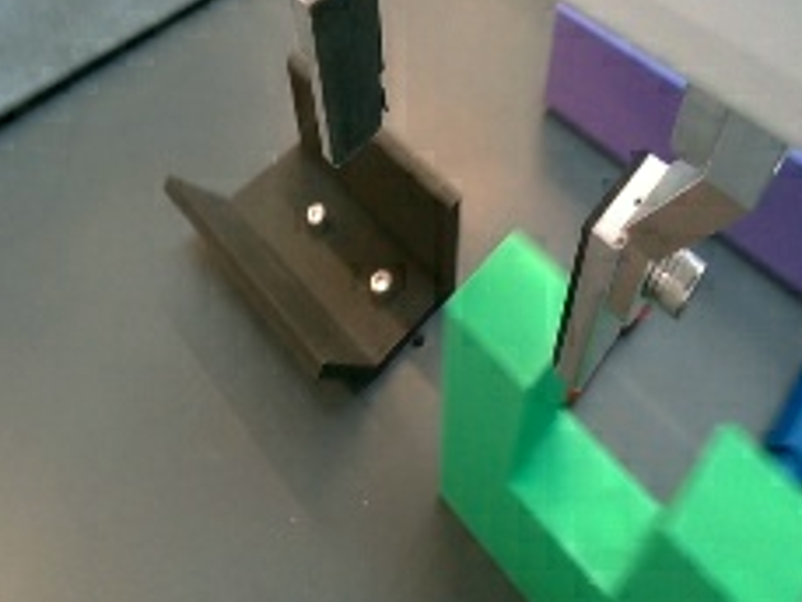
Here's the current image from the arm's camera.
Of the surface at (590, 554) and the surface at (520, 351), the surface at (590, 554) is lower.
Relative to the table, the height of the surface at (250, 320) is 0.0 centimetres.
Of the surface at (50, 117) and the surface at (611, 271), the surface at (611, 271) is higher.
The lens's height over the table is 22.0 centimetres.
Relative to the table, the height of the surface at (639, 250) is 14.0 centimetres.
